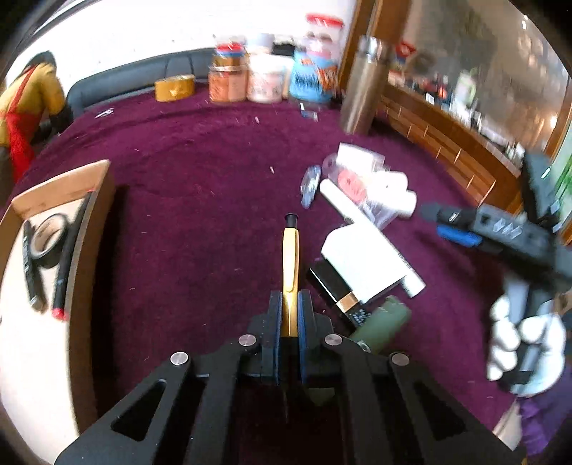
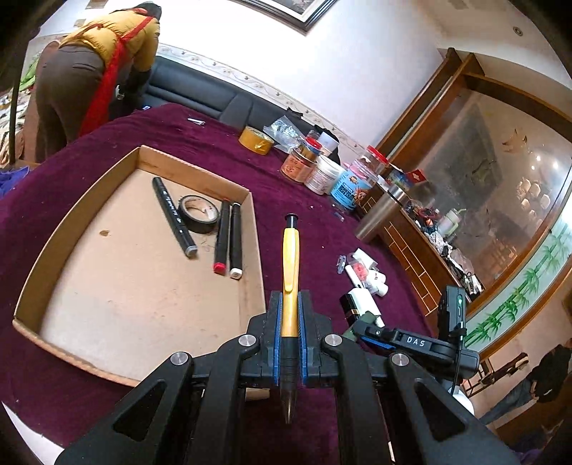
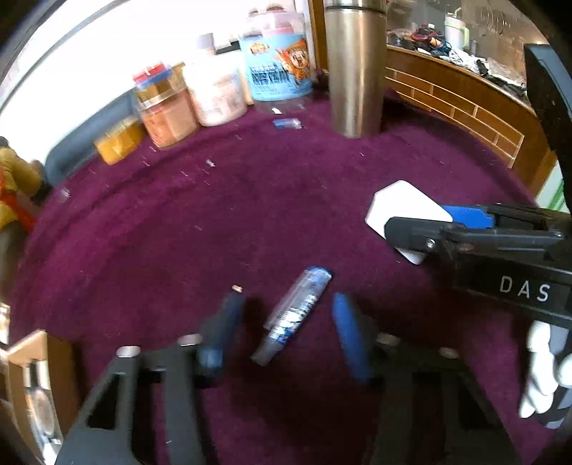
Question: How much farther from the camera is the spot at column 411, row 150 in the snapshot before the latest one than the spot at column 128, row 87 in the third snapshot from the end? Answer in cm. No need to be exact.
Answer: 61

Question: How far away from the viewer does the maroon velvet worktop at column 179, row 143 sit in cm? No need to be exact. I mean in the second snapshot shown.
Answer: 40

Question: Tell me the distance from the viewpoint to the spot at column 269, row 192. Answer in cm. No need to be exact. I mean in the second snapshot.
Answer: 48

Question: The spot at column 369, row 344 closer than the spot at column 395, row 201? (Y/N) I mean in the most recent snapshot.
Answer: Y

